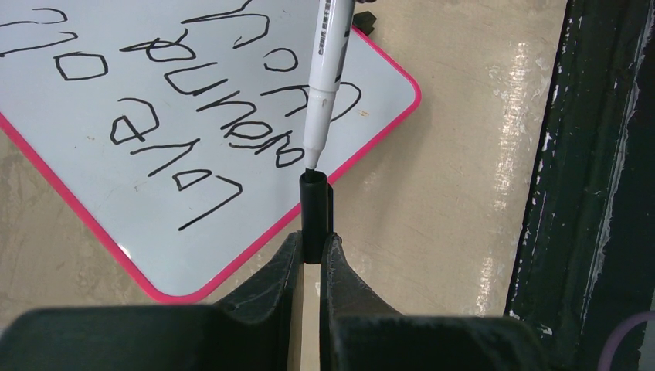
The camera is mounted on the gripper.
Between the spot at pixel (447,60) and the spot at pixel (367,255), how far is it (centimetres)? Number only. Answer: 21.3
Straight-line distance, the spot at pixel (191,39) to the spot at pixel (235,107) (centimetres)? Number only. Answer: 7.4
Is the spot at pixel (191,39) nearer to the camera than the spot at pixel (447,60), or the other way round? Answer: spot at pixel (191,39)
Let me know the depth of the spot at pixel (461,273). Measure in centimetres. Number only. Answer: 32.7
